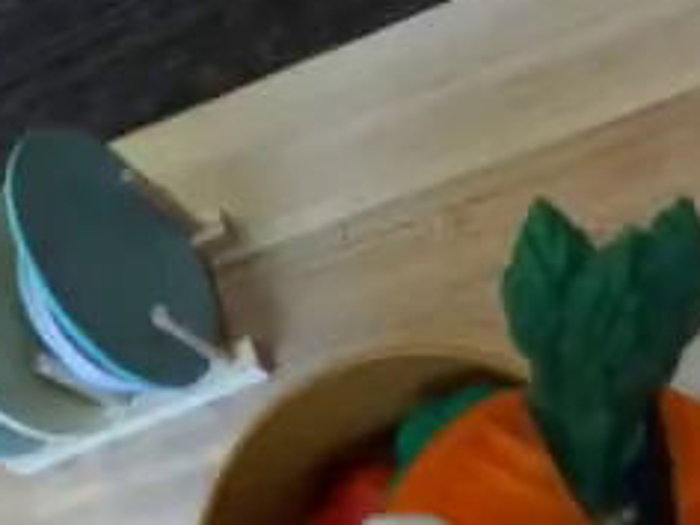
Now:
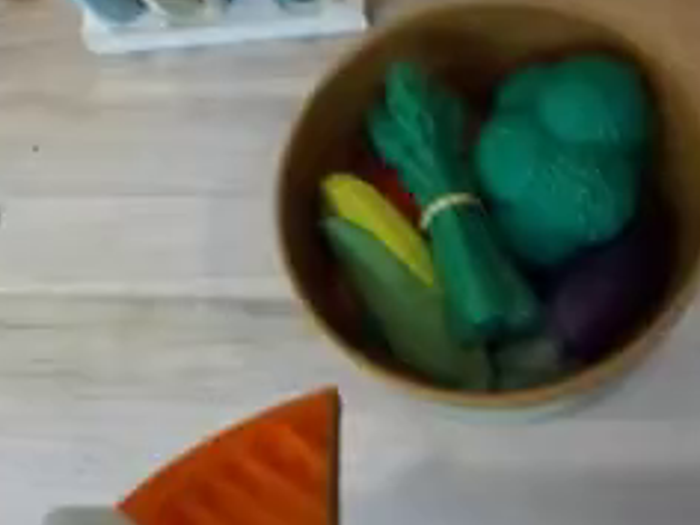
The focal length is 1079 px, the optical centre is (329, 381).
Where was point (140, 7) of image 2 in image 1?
[41, 433]
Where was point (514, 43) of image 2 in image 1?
[386, 389]
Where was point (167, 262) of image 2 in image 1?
out of view
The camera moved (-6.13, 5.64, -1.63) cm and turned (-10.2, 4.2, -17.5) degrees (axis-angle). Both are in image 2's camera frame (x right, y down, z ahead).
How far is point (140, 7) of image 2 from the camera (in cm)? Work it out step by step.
In image 1: (41, 433)
Lens distortion: small
Corrected for the turn = (41, 433) rotated by (10.2, -4.2, 17.5) degrees = (-22, 137)
Parallax in x = -22 - 140 = -162 px
Pixels from centre = -22 - 329 = -351 px
Depth = (focal length * move right - pixels from centre * move ahead) / parallax = (1079 * (-6.13) - (-351) * (-1.63)) / (-162) = (-6614.27 - 572.13) / (-162) = -7186.4 / (-162) = 44.4 cm
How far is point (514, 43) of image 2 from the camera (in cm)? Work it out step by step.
In image 1: (386, 389)
Lens distortion: small
Corrected for the turn = (386, 389) rotated by (10.2, -4.2, 17.5) degrees = (332, 203)
Parallax in x = 332 - 514 = -182 px
Pixels from centre = 332 - 329 = 3 px
Depth = (focal length * move right - pixels from centre * move ahead) / parallax = (1079 * (-6.13) - 3 * (-1.63)) / (-182) = (-6614.27 - (-4.89)) / (-182) = -6609.38 / (-182) = 36.3 cm
